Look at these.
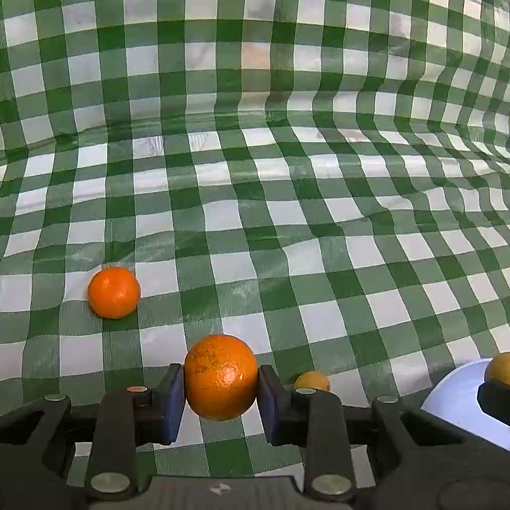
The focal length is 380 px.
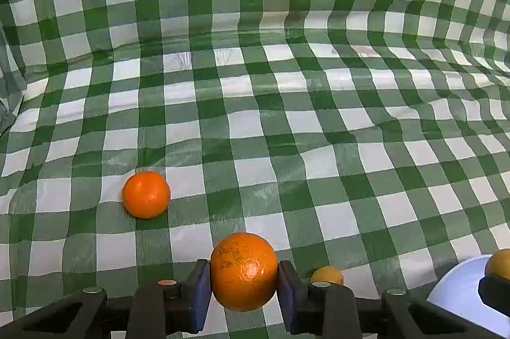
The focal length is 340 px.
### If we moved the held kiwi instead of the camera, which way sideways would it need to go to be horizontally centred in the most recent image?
Left

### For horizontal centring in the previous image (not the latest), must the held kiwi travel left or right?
Left

